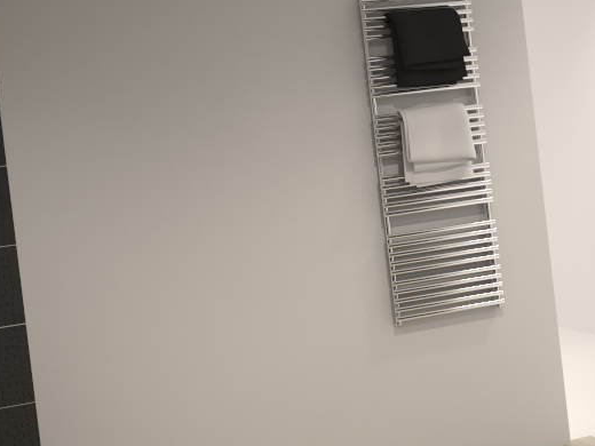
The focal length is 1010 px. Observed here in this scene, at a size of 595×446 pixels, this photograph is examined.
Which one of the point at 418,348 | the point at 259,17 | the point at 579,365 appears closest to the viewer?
the point at 259,17

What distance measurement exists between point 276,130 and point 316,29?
426mm

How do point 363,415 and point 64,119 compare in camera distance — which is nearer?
point 64,119

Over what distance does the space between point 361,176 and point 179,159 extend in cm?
73

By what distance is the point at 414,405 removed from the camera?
408 centimetres

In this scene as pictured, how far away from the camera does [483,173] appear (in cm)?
409

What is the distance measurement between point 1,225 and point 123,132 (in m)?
0.55

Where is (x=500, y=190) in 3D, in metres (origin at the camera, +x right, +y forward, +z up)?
(0.82, 4.17, 0.13)

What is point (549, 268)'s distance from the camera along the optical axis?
14.0 ft

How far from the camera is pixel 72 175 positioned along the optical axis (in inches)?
141

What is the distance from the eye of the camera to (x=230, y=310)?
3.80m

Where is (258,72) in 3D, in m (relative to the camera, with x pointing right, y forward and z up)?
(-0.15, 3.80, 0.57)

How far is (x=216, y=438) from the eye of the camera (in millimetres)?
3803

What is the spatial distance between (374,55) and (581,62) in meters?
2.45

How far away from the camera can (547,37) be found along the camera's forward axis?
6.26 meters

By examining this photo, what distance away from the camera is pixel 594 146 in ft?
19.7

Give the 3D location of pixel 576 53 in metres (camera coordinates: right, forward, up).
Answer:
(1.63, 6.03, 1.00)

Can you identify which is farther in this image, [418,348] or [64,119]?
[418,348]

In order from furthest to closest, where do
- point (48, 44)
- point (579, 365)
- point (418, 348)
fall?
point (579, 365) > point (418, 348) > point (48, 44)

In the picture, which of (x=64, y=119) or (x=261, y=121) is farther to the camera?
(x=261, y=121)

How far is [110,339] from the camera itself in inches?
144

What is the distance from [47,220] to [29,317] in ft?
1.14

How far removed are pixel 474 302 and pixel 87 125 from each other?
1700mm
